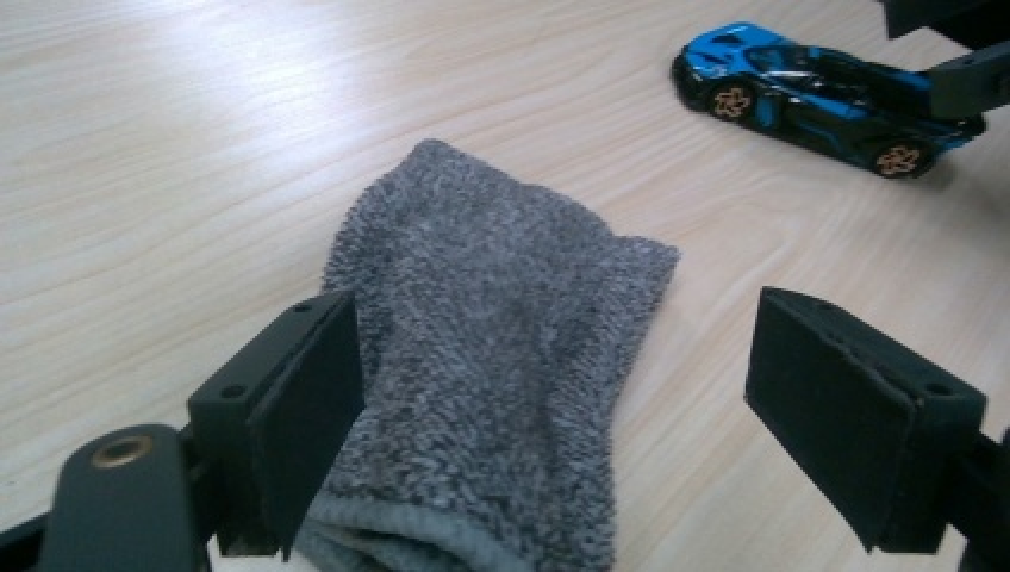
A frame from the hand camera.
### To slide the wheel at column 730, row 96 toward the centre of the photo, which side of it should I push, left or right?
Right

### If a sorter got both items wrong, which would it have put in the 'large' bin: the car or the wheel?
The wheel

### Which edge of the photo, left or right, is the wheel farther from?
Left

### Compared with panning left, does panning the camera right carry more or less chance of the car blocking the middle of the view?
More

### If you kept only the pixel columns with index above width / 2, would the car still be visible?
Yes

